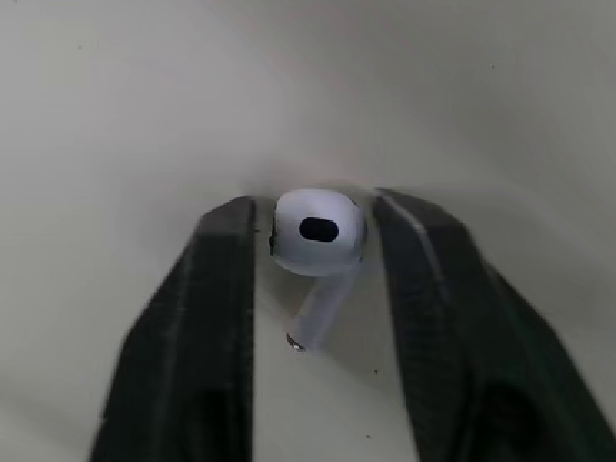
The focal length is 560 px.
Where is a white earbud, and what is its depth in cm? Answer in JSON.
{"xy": [320, 226], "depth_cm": 9.7}
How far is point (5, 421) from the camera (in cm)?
11.0
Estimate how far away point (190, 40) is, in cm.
10.1
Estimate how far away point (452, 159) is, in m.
0.101
